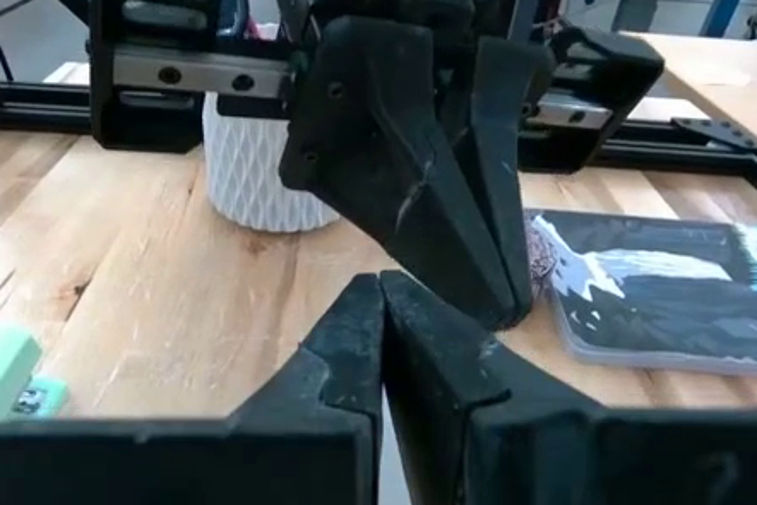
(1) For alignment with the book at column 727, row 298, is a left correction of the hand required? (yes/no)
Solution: no
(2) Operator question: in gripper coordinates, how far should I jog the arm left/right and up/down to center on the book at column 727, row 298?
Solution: 24.4 centimeters to the right / 12.1 centimeters down
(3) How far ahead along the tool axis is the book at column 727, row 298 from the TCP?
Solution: approximately 21.2 centimeters
